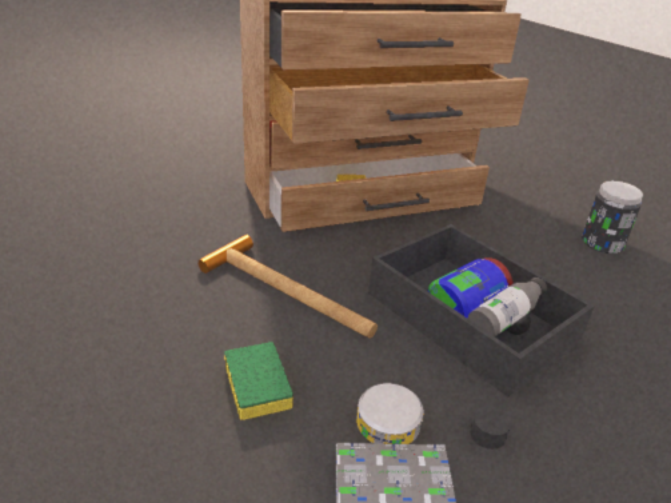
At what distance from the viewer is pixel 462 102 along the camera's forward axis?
1059 millimetres

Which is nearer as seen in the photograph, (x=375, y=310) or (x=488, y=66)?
(x=375, y=310)

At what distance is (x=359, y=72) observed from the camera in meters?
1.15

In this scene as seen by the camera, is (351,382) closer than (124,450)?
No

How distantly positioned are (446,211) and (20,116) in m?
1.14

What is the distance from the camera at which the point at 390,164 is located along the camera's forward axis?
136.5 centimetres

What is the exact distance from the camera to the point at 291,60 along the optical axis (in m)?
0.97

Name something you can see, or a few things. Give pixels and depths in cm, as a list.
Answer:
- jar (612, 216): 112.2 cm
- can (390, 415): 73.7 cm
- sponge (258, 380): 78.6 cm
- bottle (508, 306): 85.6 cm

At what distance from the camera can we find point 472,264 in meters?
0.94

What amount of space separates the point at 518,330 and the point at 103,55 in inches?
70.72

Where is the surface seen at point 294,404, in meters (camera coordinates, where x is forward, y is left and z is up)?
(0.789, 0.056, -0.208)

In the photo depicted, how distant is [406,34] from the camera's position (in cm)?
102.0

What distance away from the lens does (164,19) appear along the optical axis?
2594mm

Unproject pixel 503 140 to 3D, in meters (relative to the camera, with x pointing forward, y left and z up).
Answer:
(1.659, -0.487, 0.320)

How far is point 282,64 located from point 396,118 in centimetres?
21.2

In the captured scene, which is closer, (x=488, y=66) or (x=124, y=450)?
(x=124, y=450)

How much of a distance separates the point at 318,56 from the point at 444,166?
1.709 ft

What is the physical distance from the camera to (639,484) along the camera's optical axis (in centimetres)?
70.8
